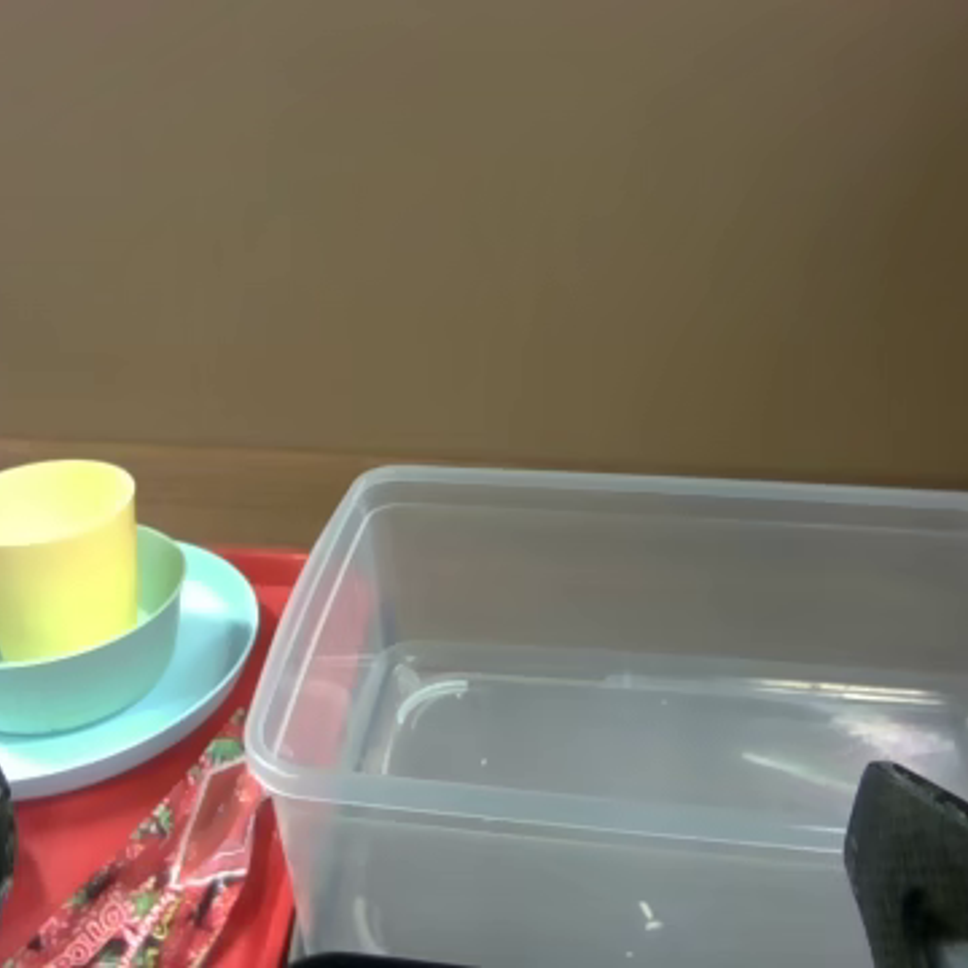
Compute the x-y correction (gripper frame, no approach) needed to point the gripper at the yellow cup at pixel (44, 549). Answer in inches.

left: 5.9, then down: 3.6

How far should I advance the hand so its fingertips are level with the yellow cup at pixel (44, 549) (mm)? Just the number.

220

